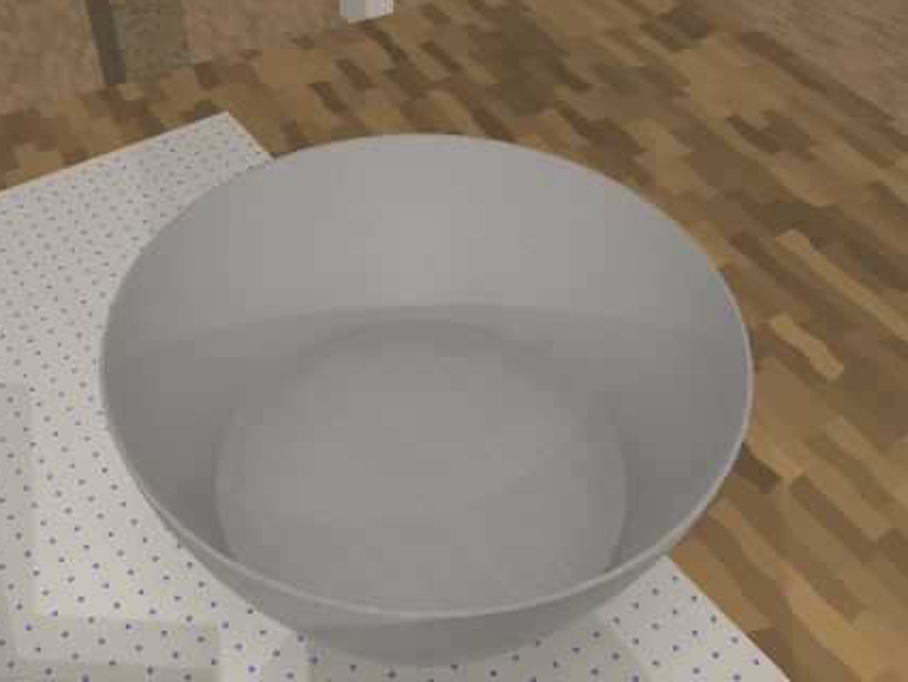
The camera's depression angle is 47°.
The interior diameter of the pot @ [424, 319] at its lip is 20.6 centimeters.
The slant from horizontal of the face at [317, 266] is 71°.
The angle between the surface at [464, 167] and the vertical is 11°.
